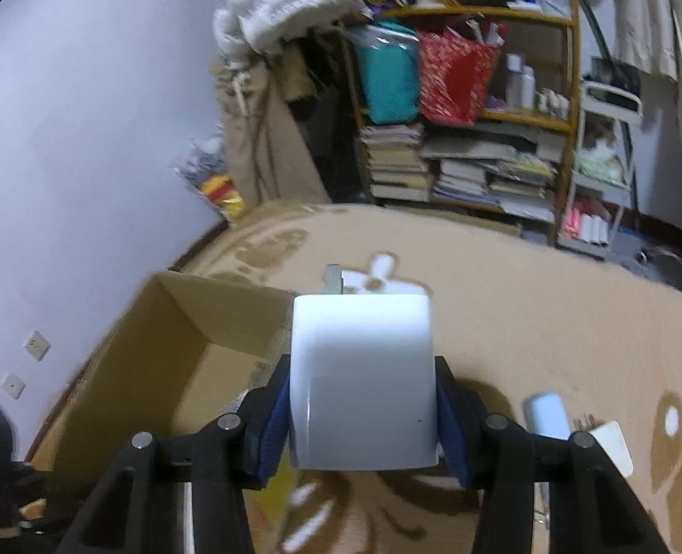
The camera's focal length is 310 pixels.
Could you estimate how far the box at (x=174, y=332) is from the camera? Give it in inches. 9.6
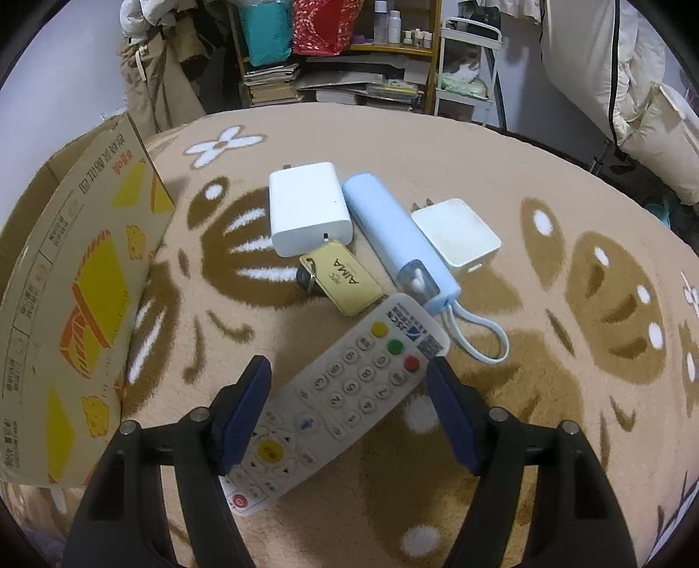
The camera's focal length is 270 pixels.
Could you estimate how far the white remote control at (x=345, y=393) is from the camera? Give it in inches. 4.6
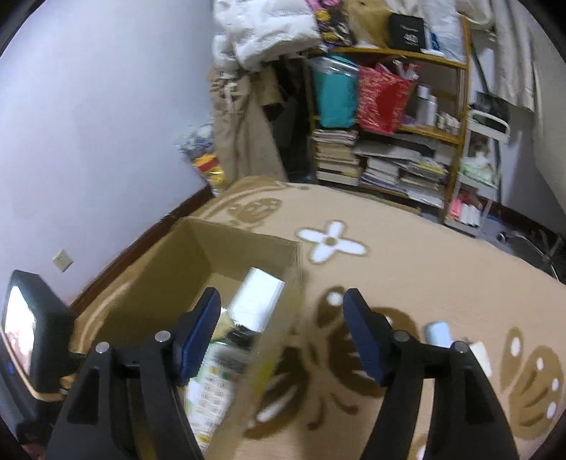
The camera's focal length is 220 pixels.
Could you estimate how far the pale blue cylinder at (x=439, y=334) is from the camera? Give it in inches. 7.1
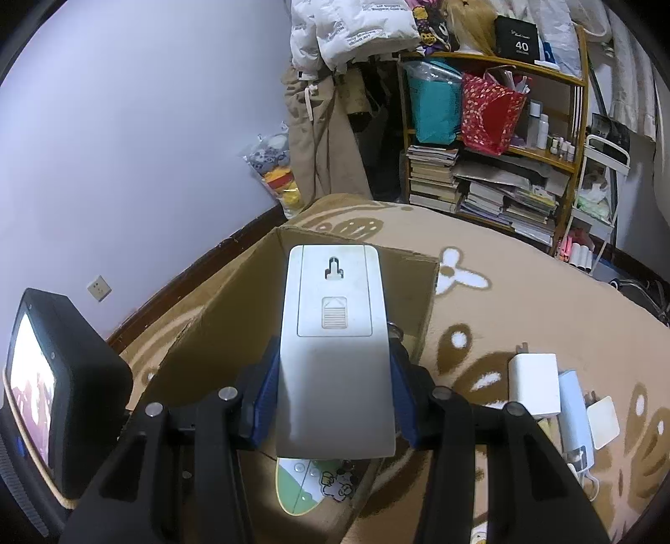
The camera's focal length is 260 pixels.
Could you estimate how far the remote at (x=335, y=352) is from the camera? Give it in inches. 4.3
